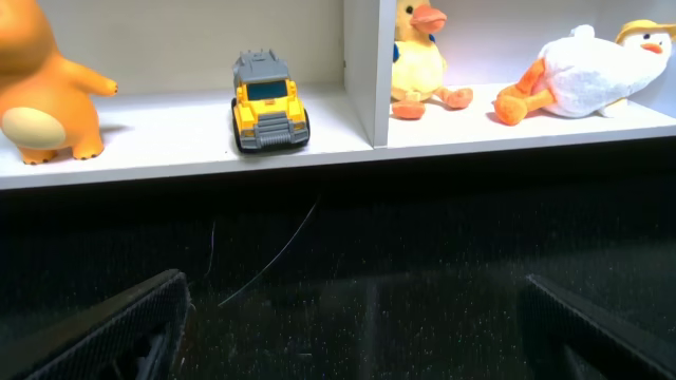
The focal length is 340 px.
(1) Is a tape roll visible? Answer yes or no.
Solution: no
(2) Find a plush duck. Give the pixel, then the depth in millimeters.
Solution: (420,58), 347 mm
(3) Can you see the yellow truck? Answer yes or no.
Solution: yes
